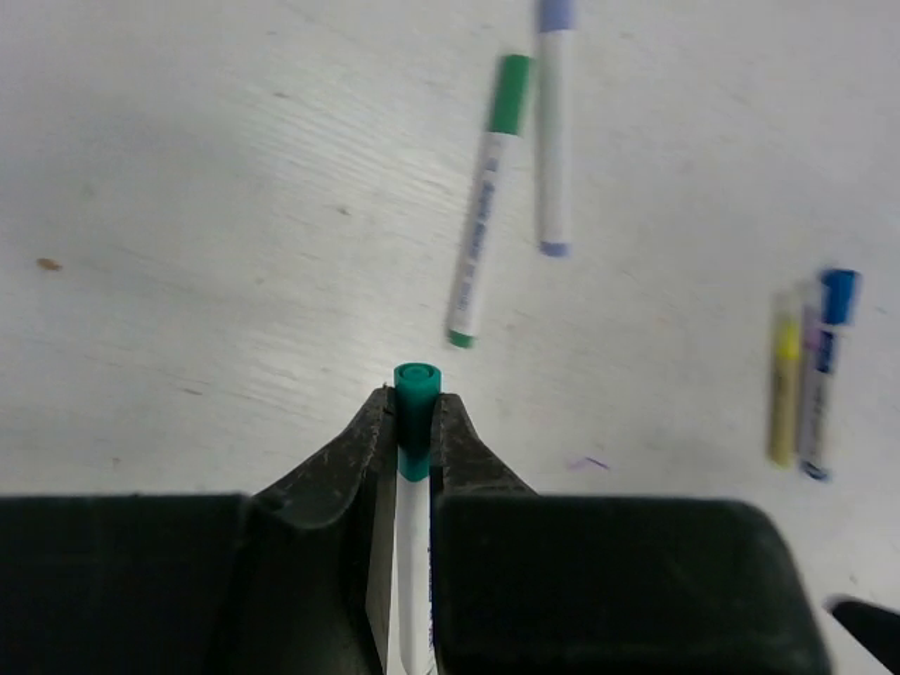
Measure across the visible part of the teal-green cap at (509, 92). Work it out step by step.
Physical size ≈ 3.0 cm
Endpoints: (503, 132), (516, 56)
Size in pixels = √((516 − 503)² + (132 − 56)²) = 77 px
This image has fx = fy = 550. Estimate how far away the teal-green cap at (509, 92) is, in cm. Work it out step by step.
Depth = focal length × physical size ÷ size in pixels = 550 × 3.0 ÷ 77 = 21.4 cm
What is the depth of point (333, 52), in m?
0.203
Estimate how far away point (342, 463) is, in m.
0.094
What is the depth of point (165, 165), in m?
0.196
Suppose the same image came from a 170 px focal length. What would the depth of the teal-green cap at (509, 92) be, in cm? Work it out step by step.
Depth = focal length × physical size ÷ size in pixels = 170 × 3.0 ÷ 77 = 6.6 cm
